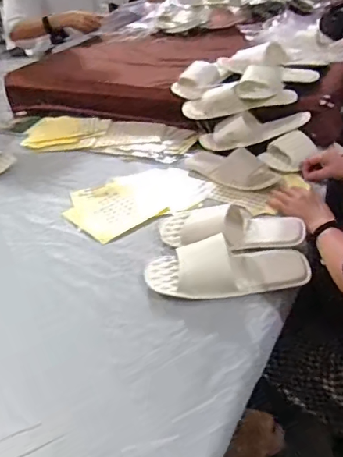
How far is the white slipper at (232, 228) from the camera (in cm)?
88.9
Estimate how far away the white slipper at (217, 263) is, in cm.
79.8
